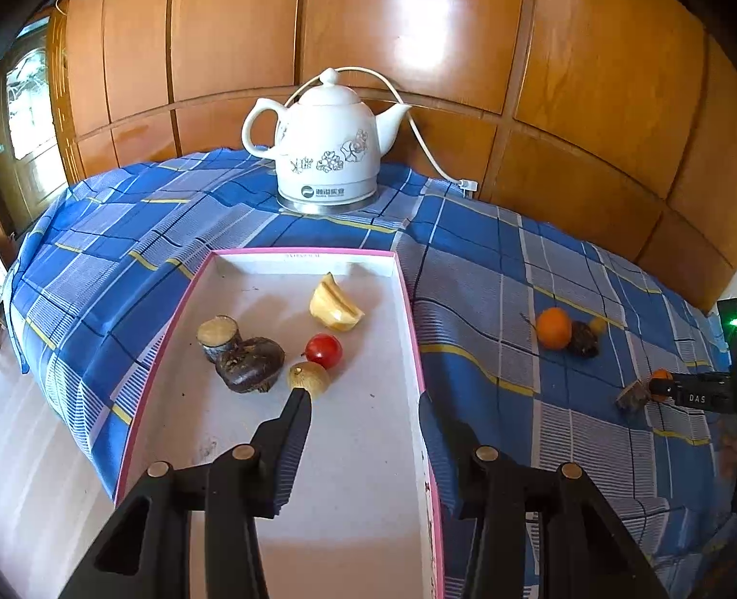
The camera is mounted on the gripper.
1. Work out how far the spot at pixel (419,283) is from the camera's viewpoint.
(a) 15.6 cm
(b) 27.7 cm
b
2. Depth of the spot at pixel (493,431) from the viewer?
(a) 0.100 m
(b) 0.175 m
b
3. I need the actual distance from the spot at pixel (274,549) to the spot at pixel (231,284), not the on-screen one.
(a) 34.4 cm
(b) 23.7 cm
b
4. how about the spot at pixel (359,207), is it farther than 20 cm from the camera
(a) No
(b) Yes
b
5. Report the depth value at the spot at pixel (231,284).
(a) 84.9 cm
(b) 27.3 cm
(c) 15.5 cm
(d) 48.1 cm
b
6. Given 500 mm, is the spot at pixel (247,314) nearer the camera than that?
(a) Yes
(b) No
a
